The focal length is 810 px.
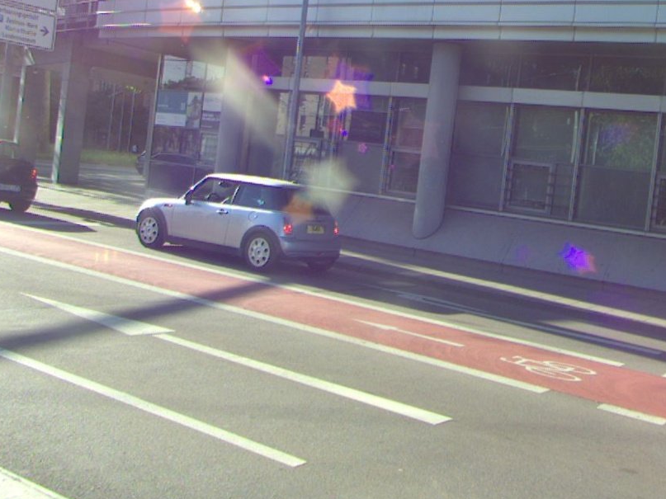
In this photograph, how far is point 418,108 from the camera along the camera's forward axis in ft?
59.1

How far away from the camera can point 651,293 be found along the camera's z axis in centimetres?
1381

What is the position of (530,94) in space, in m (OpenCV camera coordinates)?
(3.95, -2.99, 15.87)

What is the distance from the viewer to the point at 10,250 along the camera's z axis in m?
12.0

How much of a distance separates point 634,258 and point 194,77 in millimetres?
14398

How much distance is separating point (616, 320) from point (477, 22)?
6510mm

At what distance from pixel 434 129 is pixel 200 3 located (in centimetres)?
736

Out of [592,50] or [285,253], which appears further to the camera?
[592,50]

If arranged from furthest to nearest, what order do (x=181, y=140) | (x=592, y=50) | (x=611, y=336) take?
(x=181, y=140) > (x=592, y=50) > (x=611, y=336)

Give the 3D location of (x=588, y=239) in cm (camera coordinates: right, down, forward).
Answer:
(486, -17, 1504)

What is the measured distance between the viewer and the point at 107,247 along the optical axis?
13.7 m

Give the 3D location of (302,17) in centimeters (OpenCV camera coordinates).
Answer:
(-63, -482, 1747)

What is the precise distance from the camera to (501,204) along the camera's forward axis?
1637cm

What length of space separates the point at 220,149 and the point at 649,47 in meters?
10.6

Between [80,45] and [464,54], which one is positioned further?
[80,45]

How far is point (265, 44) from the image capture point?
19.9m

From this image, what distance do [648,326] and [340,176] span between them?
9.29 m

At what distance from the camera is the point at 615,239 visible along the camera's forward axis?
48.6ft

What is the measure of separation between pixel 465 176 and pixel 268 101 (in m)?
6.23

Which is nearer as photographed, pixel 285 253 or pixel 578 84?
pixel 285 253

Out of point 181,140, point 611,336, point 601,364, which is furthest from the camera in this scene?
point 181,140

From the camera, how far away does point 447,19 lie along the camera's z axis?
15729 millimetres

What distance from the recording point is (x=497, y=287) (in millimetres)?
13540
